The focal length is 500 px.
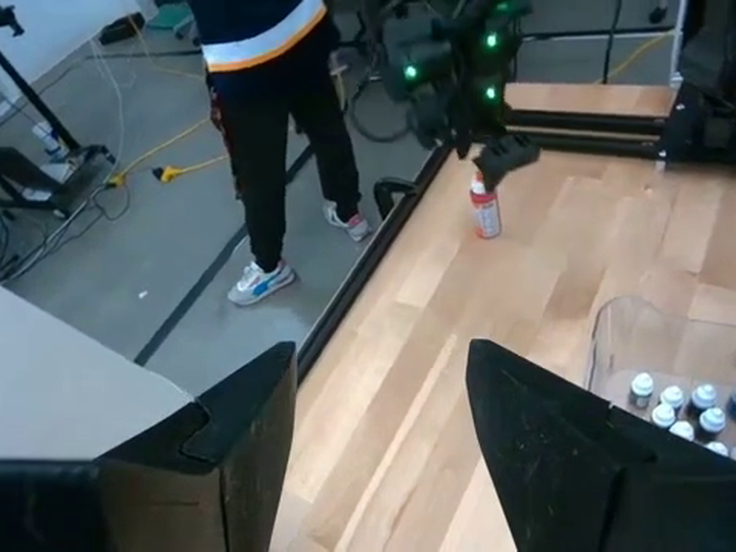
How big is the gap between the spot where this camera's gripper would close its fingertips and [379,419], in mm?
512

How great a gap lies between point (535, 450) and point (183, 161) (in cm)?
302.7

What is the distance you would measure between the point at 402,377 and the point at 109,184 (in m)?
2.816

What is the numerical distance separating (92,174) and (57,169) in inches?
7.84

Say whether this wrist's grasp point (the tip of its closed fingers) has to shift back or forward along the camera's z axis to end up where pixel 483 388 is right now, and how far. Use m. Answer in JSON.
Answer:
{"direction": "back", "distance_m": 0.023}

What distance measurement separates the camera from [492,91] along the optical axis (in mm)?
529

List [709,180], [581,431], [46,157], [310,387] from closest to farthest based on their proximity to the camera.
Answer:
[581,431] → [310,387] → [709,180] → [46,157]

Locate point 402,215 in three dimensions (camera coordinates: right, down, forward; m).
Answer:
(0.054, -0.097, 0.810)

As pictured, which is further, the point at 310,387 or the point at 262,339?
the point at 262,339

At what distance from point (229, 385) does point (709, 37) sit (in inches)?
29.78

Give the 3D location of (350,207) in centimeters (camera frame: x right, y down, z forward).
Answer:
(-7.1, -26.1, 190.7)

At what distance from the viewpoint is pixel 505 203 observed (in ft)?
2.587

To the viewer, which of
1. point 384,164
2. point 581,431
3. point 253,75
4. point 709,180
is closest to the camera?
point 581,431

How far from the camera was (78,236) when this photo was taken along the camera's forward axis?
258.2 cm

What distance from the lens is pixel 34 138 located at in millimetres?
3140

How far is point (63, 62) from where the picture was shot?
4.211 metres

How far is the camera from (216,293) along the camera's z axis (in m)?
2.039

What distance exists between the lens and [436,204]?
0.822 meters

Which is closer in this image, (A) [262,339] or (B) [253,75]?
(B) [253,75]

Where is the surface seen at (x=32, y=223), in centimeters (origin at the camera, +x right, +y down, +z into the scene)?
(-199.4, -31.6, 278.9)

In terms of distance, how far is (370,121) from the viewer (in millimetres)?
2609

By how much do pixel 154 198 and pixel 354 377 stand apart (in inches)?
93.91

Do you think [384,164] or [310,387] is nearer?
[310,387]

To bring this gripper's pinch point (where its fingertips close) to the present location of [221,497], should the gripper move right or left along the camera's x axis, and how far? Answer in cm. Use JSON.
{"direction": "left", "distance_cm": 1.9}

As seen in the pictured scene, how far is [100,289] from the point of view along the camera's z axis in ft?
7.394

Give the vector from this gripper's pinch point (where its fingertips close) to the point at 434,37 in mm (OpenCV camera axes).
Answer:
(63, -253, 382)

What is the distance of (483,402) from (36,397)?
0.212 meters
